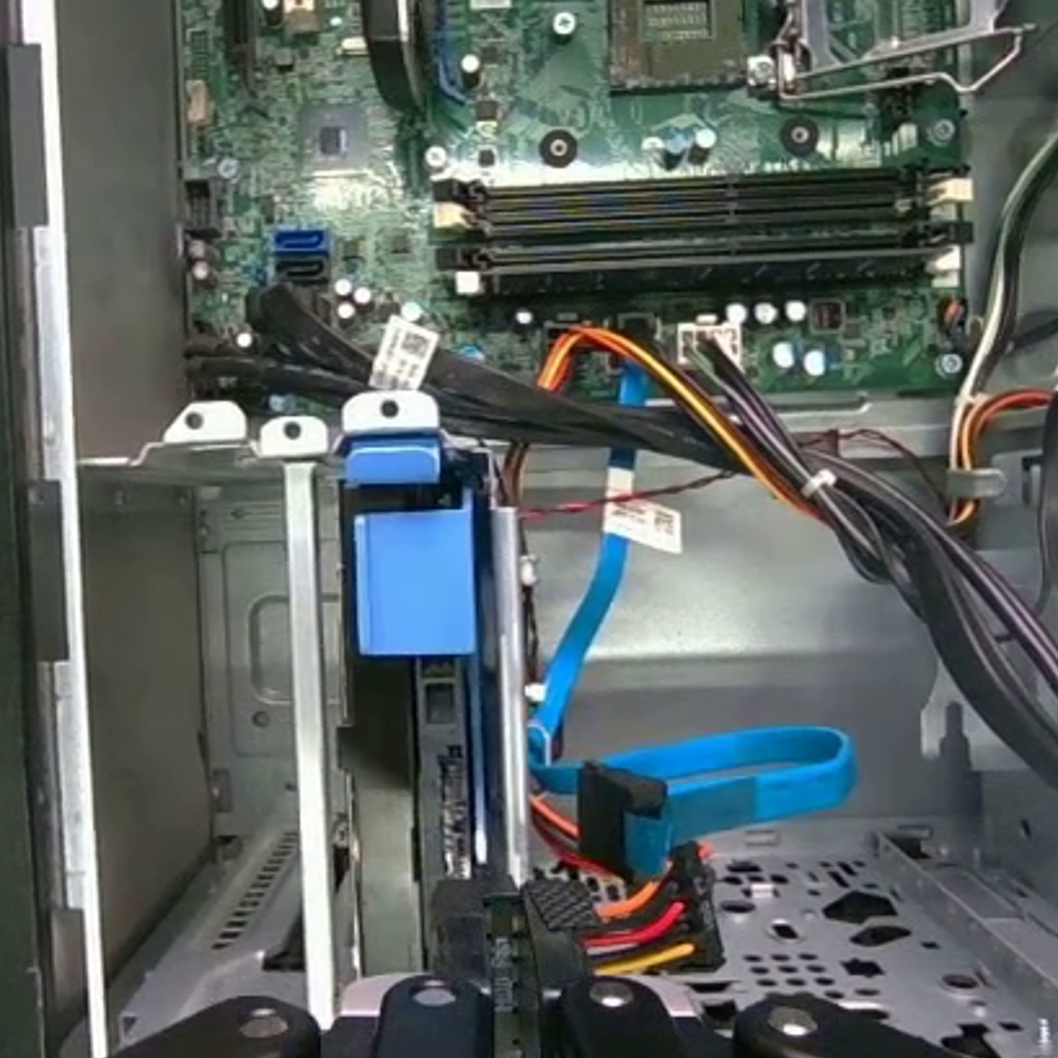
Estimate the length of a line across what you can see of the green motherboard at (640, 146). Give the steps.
Actual span ≈ 24.5 cm
Edge pixels: (184, 146), (960, 146)
Span in pixels = 960 − 184 = 776 px
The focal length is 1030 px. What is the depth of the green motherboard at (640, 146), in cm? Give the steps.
Depth = focal length × actual span / span in pixels = 1030 × 24.5 / 776 = 32.5 cm
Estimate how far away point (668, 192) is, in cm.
31.7
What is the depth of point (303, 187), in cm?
32.8
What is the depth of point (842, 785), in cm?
17.2
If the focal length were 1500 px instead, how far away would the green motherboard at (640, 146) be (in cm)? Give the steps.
Depth = focal length × actual span / span in pixels = 1500 × 24.5 / 776 = 47.4 cm
